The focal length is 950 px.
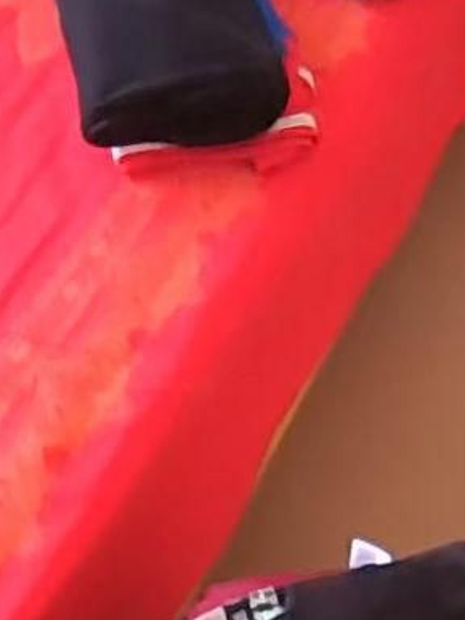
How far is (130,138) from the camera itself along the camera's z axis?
0.578m

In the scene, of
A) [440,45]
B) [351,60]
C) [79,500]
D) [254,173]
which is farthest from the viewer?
[440,45]

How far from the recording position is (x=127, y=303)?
55.2cm

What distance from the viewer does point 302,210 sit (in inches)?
24.24

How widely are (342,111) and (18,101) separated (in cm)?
22.5

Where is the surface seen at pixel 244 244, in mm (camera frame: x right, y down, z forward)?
(7, -40, 579)

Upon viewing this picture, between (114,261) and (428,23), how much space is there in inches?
13.83

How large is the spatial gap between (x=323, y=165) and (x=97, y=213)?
0.505 feet

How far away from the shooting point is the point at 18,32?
0.708 m

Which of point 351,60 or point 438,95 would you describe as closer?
point 351,60

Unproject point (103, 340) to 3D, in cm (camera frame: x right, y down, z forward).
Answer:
(-7.2, 1.7, 53.8)

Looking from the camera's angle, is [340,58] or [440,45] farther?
[440,45]

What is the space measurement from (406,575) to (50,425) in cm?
19.7

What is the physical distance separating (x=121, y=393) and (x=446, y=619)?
0.664ft

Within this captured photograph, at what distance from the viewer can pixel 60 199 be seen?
60.0 centimetres

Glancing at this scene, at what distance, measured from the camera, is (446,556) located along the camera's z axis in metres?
0.475

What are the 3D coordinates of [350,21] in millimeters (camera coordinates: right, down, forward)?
(86, -212, 687)

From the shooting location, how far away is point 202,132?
0.571 metres

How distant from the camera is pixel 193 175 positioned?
604mm

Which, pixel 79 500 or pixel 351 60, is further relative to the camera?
pixel 351 60

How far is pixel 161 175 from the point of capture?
60.6cm

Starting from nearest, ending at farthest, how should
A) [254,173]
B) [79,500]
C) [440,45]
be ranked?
[79,500] < [254,173] < [440,45]

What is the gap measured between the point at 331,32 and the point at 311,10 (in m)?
0.026
